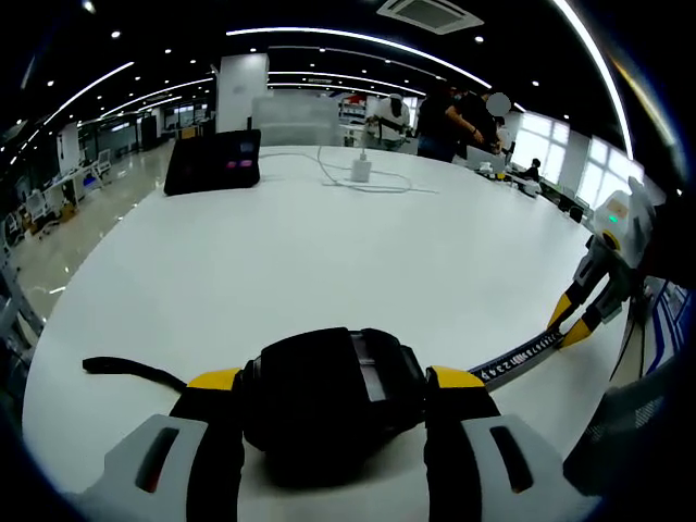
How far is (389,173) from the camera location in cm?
66.4

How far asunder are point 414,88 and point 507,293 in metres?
6.646

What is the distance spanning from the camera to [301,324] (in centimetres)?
18.8

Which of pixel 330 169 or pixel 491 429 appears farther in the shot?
pixel 330 169

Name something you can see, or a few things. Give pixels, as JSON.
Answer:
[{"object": "ceiling vent", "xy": [426, 14]}]

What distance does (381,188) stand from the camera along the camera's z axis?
515mm

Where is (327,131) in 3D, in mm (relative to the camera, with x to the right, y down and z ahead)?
(-78, -684, 1034)

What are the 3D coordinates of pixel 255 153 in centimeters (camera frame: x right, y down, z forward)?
(-19.3, -24.3, 43.7)

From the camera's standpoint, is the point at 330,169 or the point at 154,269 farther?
the point at 330,169

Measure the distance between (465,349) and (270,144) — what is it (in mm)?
1143

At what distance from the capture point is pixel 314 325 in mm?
189

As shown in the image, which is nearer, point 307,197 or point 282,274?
point 282,274

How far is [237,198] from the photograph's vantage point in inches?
15.49

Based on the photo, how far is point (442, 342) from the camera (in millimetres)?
187

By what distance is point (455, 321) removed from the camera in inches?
8.16

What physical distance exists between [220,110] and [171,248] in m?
4.850

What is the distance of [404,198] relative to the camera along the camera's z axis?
480mm

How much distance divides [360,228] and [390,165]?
54.2 cm
